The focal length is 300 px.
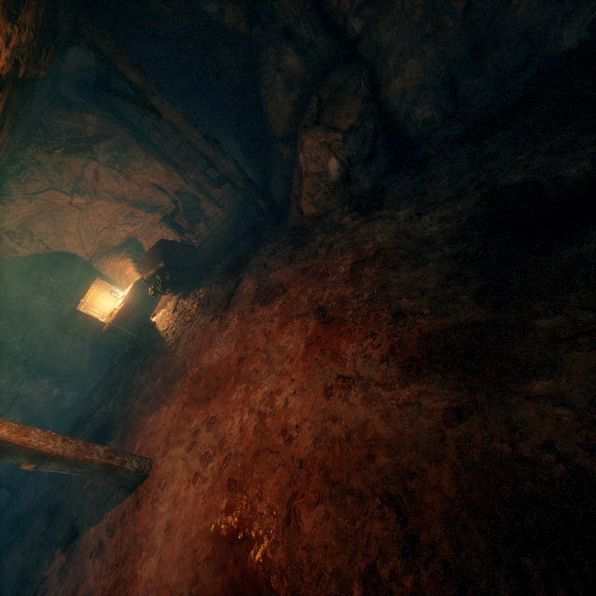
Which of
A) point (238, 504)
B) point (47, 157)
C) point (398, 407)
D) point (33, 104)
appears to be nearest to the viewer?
point (398, 407)

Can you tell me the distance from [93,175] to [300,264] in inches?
372

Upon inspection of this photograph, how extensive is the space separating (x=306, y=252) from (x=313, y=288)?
3.17 ft

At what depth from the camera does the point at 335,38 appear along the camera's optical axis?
4703mm

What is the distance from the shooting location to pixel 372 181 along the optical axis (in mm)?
4609

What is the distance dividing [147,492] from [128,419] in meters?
2.40

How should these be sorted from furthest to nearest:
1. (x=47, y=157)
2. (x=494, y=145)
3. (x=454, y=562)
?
(x=47, y=157)
(x=494, y=145)
(x=454, y=562)

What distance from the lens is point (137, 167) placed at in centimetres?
990

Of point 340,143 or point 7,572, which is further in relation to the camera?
point 7,572

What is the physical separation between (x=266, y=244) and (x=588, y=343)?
5277 mm

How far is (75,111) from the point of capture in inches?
321

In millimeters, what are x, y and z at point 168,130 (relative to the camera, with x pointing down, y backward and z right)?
(-4983, -8883, -3872)

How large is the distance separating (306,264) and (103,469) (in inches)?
159

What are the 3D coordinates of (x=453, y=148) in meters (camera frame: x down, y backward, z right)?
(-1.94, -3.87, 2.01)

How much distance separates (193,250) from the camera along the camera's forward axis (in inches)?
350

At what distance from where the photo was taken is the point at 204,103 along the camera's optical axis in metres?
8.34

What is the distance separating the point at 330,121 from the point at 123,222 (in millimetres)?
10107

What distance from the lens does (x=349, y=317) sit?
10.8 ft

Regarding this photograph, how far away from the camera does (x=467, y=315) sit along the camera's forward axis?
2.44 m

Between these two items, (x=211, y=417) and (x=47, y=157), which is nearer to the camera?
(x=211, y=417)

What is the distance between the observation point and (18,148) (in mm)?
8258

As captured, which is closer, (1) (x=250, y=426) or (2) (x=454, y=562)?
(2) (x=454, y=562)

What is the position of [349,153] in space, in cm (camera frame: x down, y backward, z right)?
(-213, -439, 76)
